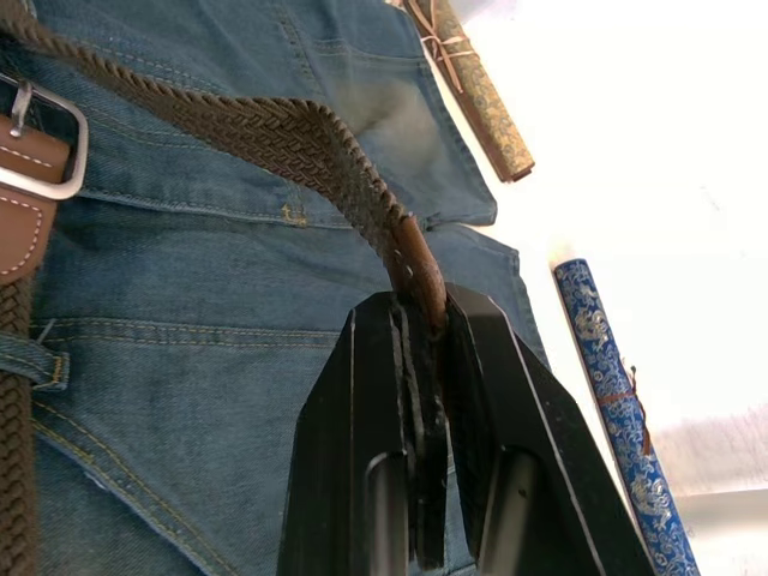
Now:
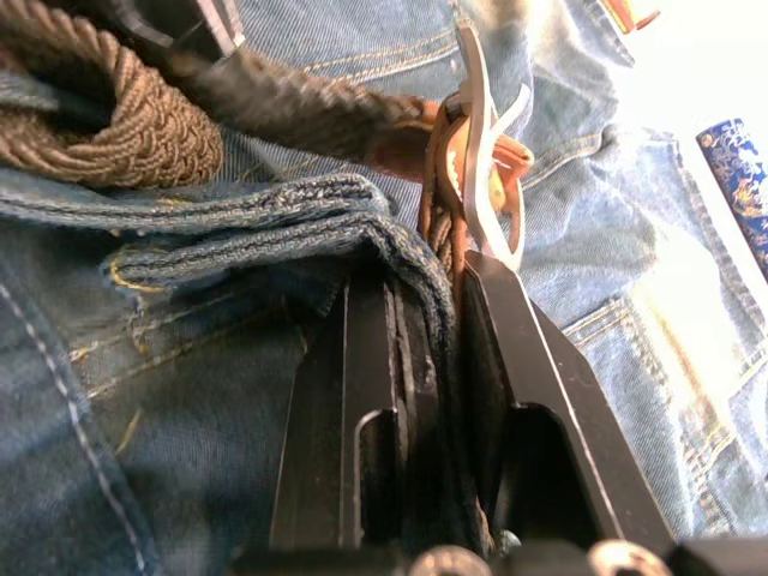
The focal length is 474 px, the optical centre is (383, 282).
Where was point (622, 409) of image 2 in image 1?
hidden
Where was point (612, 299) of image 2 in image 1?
hidden
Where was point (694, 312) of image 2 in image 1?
hidden
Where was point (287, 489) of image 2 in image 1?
on the gripper
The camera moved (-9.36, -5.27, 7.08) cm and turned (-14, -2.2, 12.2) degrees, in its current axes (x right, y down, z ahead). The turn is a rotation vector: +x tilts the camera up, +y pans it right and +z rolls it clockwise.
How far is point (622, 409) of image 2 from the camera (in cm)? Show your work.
Match in image 1: hidden, so can't triangulate
Estimated depth ≈ 20.3 cm
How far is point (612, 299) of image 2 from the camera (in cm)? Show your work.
Match in image 1: hidden, so can't triangulate
Estimated depth ≈ 22.0 cm
